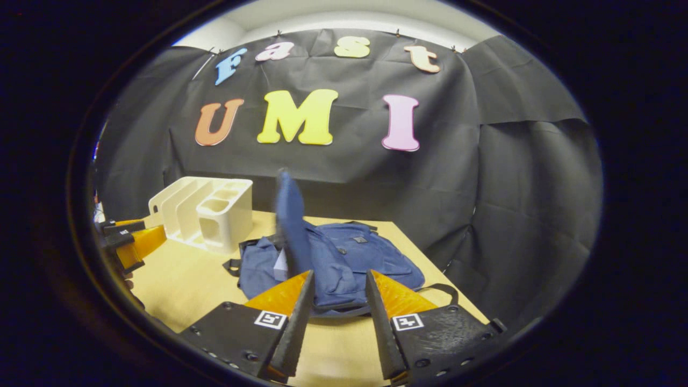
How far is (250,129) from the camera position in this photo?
689 mm

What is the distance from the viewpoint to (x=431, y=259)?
826 mm

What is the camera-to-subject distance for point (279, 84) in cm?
62.7

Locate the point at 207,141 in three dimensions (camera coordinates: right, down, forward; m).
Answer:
(-0.719, -0.417, 0.681)

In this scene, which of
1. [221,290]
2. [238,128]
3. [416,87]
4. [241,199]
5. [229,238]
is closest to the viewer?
[221,290]

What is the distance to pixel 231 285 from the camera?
0.319 metres

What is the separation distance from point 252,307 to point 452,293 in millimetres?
457

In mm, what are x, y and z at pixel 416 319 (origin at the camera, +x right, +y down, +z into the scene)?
(37, 60, 64)

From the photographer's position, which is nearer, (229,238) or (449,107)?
(229,238)

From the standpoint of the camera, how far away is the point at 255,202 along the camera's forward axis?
77.8cm

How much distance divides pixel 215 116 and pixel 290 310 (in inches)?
42.56

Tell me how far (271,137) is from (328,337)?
840mm

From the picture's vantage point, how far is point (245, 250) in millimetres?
395

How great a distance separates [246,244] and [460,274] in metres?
0.983

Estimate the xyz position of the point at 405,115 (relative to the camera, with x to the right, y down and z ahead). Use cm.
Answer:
(27.5, -45.8, 62.6)

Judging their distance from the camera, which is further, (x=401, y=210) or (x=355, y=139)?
(x=401, y=210)

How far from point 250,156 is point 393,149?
0.645 meters

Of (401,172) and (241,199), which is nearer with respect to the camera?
(241,199)

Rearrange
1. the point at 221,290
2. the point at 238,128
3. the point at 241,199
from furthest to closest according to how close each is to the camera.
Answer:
the point at 238,128
the point at 241,199
the point at 221,290

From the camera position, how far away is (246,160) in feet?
2.368

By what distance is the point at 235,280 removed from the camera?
0.334m

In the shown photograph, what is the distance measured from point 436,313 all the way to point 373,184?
2.339 ft

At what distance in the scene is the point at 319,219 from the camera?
2.630 feet
